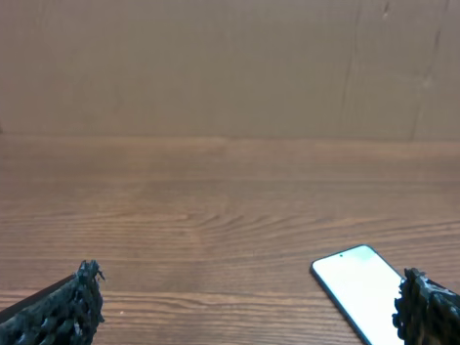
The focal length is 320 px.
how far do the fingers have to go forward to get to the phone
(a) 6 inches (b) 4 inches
a
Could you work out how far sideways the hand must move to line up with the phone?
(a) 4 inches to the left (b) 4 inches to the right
b
